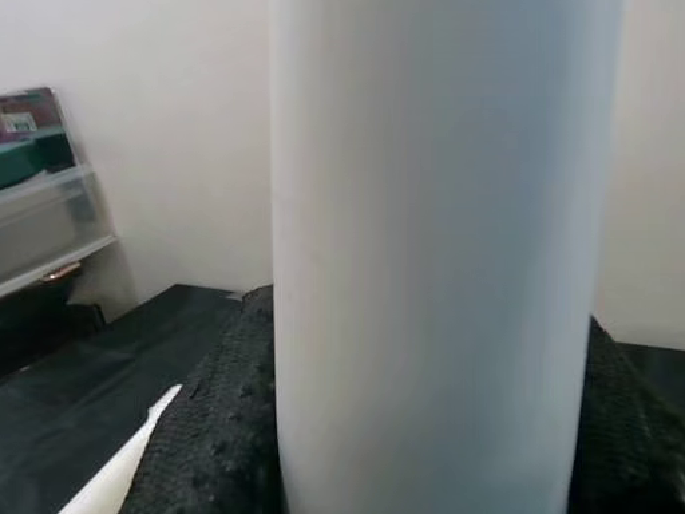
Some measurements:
What is the distance between the camera and the leg at x=447, y=233? [inches] Round it. Number only.

2

Find the distance between the spot at pixel x=364, y=268 and the camera. [inches] Round it. Number only.

2

Depth reading at the spot at pixel x=368, y=170? [inches] Round it. Number only.

2

Which has more distance from the camera: the spot at pixel x=68, y=419 or the spot at pixel x=501, y=386?

spot at pixel x=68, y=419

What is the true 3D distance from the spot at pixel x=68, y=419 to the spot at pixel x=368, y=170? [inches] Round it. Number only.

27

What is the distance between the camera and the spot at pixel x=442, y=78? [inches] Round it. Number only.

2

Given 3 in, is the spot at pixel x=209, y=461 nearer the camera than that?

Yes

